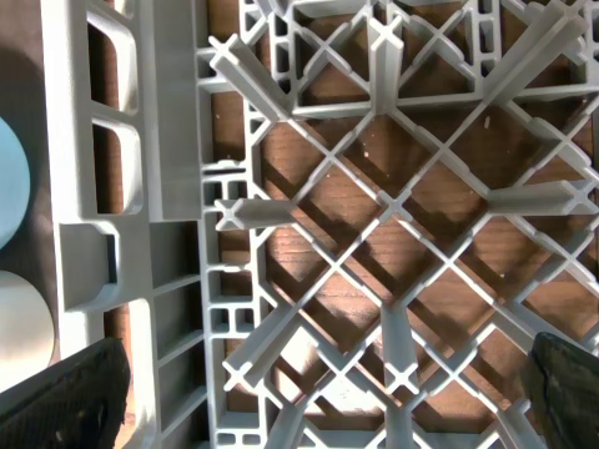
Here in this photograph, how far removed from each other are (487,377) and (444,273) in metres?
0.059

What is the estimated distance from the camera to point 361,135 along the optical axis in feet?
0.704

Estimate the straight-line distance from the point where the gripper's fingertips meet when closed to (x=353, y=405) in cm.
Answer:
14.5

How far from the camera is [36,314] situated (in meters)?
0.250

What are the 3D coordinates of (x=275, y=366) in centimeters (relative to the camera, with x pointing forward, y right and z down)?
(22.9, -1.3, 8.0)

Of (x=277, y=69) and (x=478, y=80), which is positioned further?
(x=277, y=69)

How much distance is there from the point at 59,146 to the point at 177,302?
0.098 metres

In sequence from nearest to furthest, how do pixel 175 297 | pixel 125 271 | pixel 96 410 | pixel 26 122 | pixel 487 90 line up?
pixel 96 410, pixel 125 271, pixel 487 90, pixel 175 297, pixel 26 122

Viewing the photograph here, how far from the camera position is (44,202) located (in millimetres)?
251

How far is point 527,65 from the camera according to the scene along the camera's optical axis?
13.7 cm

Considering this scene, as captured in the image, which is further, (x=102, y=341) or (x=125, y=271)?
(x=125, y=271)

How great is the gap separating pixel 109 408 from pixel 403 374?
8.0cm

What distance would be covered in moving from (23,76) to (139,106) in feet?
0.441

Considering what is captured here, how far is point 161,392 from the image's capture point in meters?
0.184

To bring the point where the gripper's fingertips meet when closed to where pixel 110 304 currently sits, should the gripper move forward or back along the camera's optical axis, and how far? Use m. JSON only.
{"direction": "forward", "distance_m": 0.055}

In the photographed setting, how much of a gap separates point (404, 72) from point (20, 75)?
228 mm

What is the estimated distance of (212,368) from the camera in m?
0.218

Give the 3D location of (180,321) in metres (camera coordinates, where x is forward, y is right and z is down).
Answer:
(0.210, -0.061, 0.049)

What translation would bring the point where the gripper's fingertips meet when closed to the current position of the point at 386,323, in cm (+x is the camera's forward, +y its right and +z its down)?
(7.5, 3.2, 0.7)

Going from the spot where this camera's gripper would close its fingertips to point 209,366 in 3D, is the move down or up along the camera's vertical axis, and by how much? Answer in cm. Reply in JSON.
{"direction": "down", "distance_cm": 4.1}

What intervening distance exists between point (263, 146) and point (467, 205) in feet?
0.373

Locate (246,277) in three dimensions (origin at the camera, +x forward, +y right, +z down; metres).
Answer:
(0.228, -0.029, 0.030)

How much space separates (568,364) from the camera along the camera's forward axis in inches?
3.07

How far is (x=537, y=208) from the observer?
0.132 metres

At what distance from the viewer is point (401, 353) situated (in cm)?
13.2

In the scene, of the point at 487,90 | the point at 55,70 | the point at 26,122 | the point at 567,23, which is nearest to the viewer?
the point at 567,23

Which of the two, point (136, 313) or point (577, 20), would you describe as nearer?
point (577, 20)
